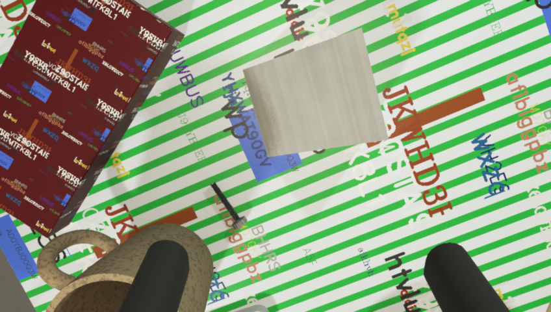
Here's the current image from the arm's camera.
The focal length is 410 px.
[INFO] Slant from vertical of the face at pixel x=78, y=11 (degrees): 90
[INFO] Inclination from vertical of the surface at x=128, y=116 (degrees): 0
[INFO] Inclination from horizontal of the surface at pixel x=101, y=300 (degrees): 86
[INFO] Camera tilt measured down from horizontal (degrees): 80
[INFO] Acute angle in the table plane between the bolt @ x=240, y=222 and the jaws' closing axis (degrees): 56
